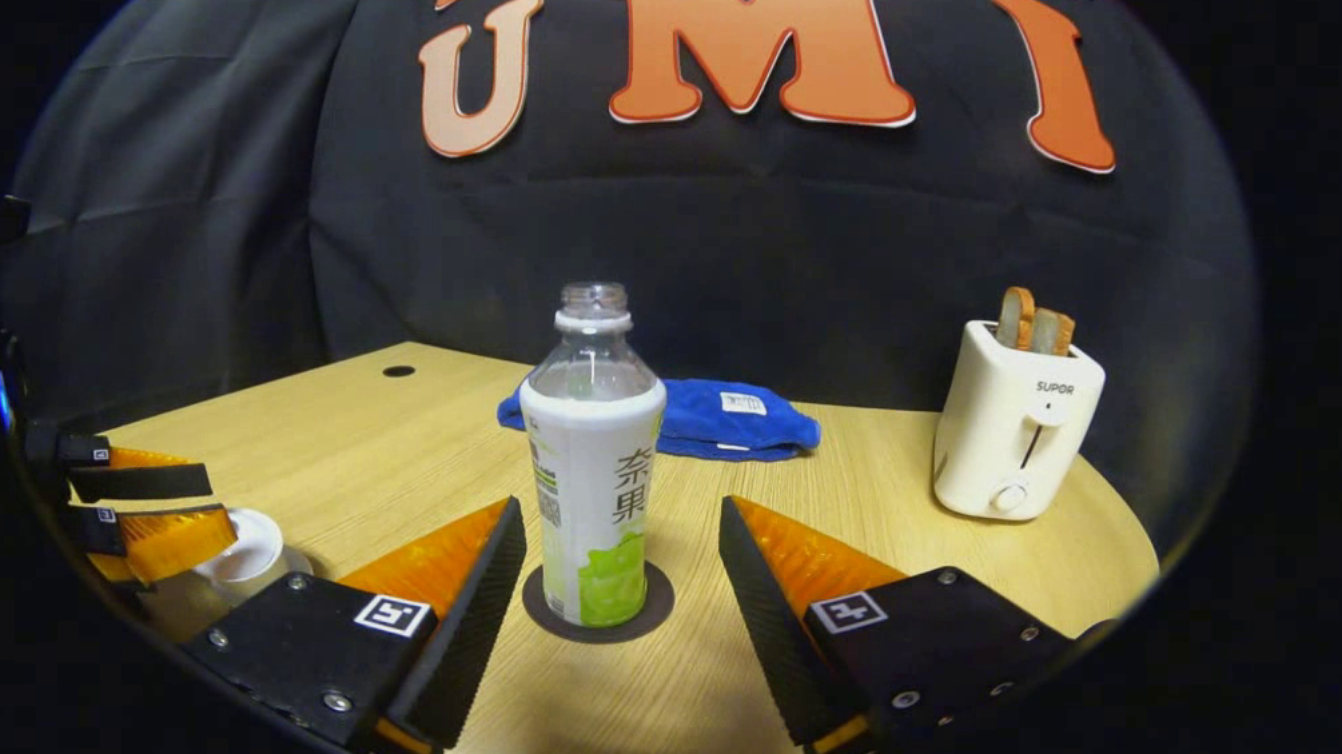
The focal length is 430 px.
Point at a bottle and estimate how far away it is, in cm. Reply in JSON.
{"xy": [592, 395], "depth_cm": 14.5}
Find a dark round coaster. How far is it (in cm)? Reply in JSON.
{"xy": [657, 606], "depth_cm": 20.1}
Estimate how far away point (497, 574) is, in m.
0.101
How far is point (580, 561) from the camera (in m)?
0.166
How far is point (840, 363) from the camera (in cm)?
46.1
